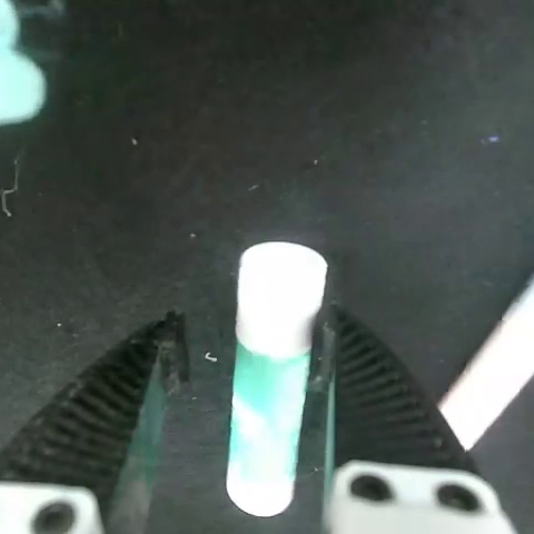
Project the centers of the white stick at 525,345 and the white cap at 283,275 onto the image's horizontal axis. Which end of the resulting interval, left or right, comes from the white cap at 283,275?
Left.
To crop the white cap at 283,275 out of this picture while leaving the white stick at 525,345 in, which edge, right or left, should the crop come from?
Left.
